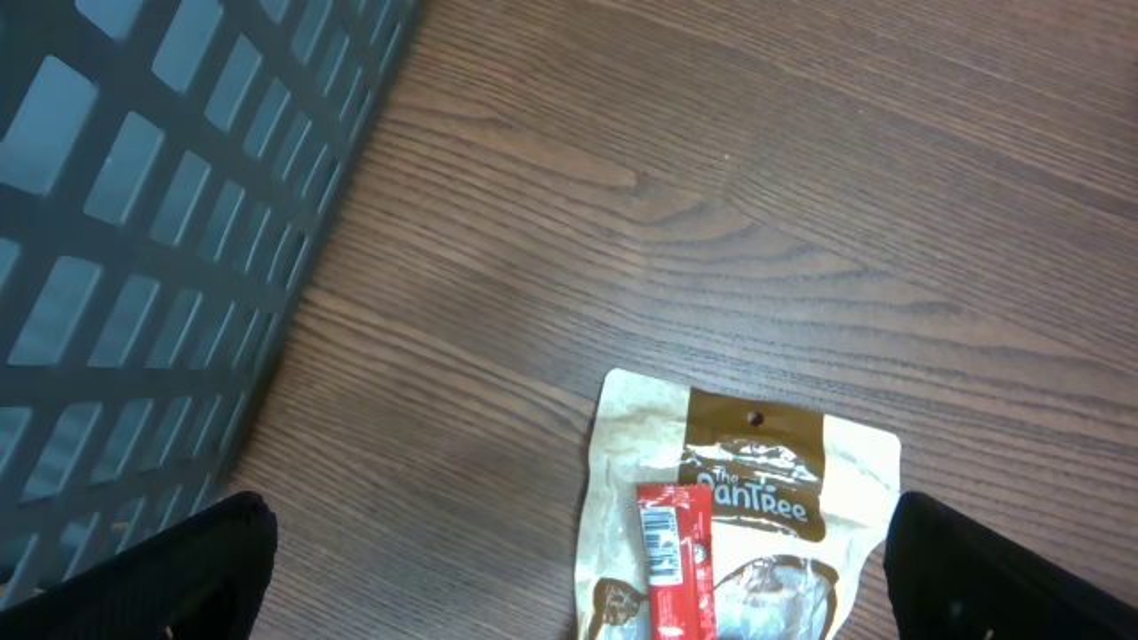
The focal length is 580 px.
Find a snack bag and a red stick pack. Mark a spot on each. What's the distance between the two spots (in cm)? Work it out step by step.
Snack bag: pixel (801, 470), depth ≈ 27.7 cm
Red stick pack: pixel (673, 504), depth ≈ 26.1 cm
Difference in the image plane ≈ 6.6 cm
Depth difference = 27.7 - 26.1 = 1.6 cm
Straight-line distance = sqrt(difference in the image plane^2 + depth difference^2) = sqrt(6.6^2 + 1.6^2) = 6.8 cm
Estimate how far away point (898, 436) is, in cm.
29.8
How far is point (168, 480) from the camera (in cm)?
21.8
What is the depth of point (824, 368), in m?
0.301
